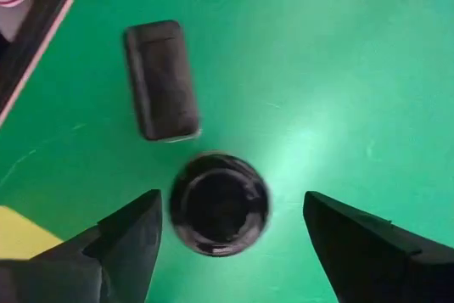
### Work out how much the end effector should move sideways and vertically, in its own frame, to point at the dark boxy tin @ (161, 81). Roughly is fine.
The sideways and vertical offset from the gripper's axis to the dark boxy tin @ (161, 81) is 3 cm left and 4 cm up.

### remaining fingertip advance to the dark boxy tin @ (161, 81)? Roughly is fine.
The dark boxy tin @ (161, 81) is 4 cm ahead.

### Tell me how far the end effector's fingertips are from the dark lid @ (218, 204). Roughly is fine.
approx 1 cm

